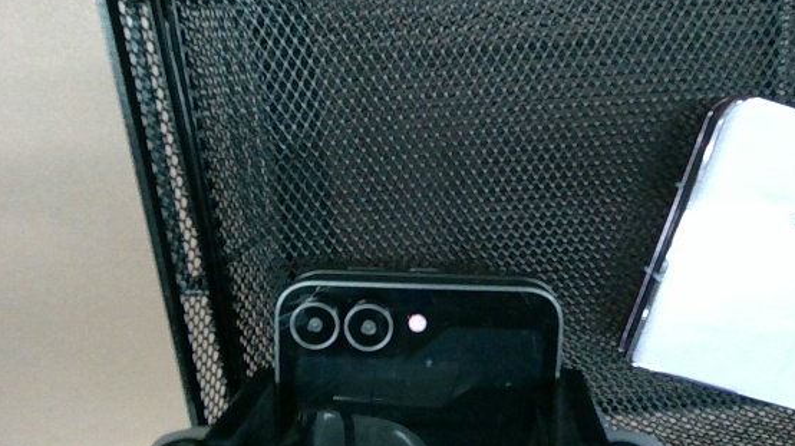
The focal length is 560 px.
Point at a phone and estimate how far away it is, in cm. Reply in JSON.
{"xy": [416, 375], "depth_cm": 14.2}
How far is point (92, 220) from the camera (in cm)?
29.4
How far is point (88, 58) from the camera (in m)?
0.275
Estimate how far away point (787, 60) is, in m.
0.277
